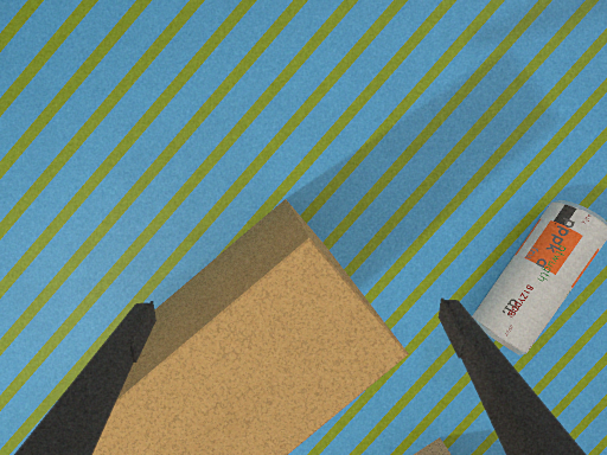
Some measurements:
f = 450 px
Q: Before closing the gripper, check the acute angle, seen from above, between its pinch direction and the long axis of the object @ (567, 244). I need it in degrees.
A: 56 degrees
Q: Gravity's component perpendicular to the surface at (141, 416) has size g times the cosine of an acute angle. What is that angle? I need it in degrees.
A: 0 degrees
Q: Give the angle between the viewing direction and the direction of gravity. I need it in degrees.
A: 8 degrees
